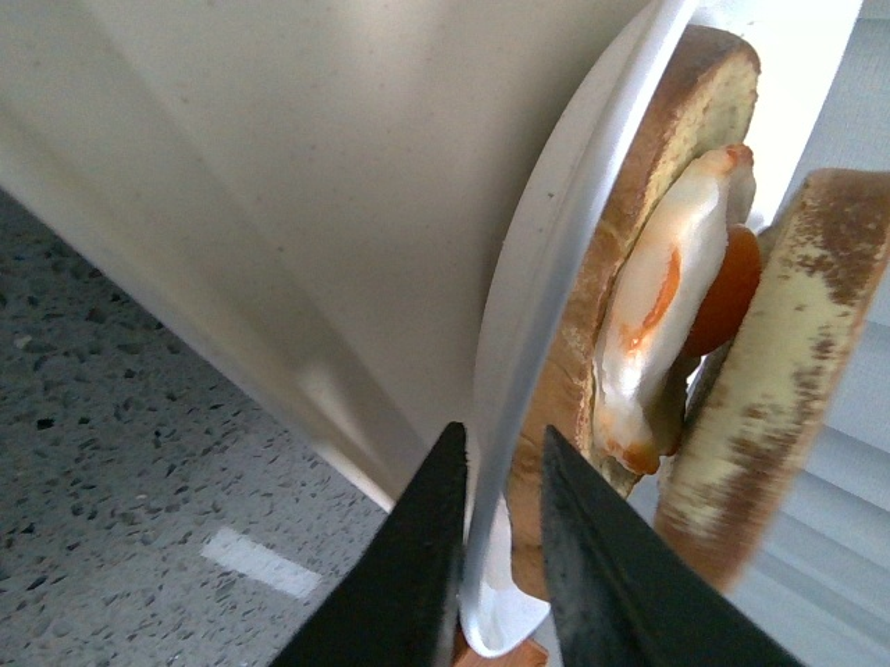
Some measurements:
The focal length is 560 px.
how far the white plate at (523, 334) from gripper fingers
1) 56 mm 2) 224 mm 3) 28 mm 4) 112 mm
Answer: 3
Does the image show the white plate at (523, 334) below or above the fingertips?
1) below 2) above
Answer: 2
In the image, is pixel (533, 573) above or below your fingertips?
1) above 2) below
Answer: 2
